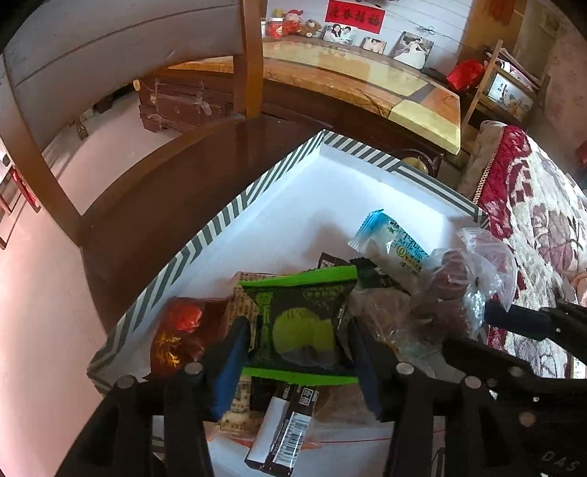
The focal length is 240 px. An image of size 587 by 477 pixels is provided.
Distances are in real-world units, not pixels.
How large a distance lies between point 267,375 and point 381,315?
0.076 meters

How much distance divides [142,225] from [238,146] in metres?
0.162

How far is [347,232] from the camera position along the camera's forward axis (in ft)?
0.704

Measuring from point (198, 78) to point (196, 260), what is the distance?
82.2 centimetres

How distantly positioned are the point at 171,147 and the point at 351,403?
353mm

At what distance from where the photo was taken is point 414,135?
0.437m

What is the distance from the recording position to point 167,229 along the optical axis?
21.0 cm

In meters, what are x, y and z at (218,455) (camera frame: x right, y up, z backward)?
(-0.048, -0.133, -0.098)

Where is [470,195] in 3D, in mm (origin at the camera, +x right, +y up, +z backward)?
(324, 87, -351)

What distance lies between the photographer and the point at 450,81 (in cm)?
98.2

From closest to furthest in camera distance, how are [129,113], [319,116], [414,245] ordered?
[414,245], [319,116], [129,113]

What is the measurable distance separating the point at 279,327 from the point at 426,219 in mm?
213

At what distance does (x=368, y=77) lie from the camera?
582 mm

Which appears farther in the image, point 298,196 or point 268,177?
point 298,196

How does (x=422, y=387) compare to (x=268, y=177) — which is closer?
(x=422, y=387)

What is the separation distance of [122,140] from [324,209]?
1467mm

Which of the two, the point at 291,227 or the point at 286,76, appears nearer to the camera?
the point at 291,227

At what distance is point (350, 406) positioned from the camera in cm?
10.8

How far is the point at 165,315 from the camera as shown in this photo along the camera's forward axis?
13.2 cm

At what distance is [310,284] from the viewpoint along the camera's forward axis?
0.115 meters

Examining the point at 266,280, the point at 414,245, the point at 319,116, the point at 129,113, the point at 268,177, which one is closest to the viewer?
the point at 266,280

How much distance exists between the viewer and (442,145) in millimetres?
398

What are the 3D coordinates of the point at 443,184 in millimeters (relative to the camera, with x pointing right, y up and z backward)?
(167, 64, -228)
